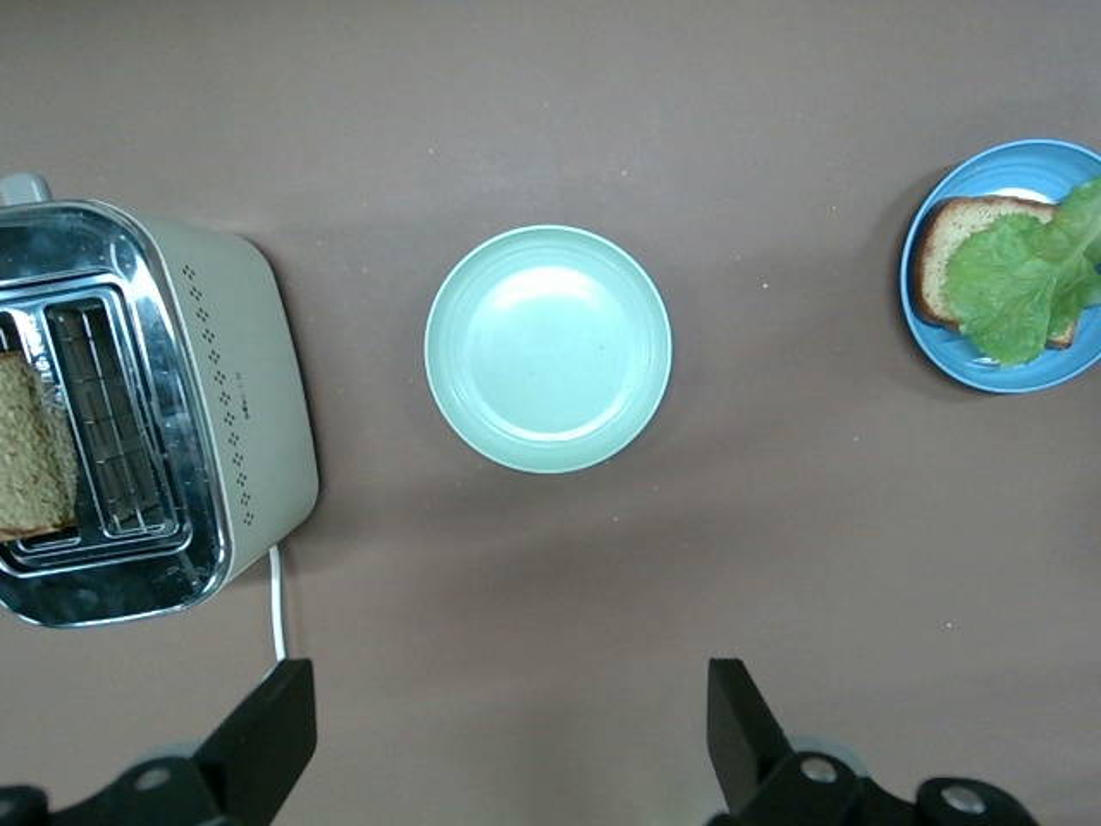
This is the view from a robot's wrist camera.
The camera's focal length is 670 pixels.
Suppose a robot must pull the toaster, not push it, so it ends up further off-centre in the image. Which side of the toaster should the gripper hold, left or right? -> left
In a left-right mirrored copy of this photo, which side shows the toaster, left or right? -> right
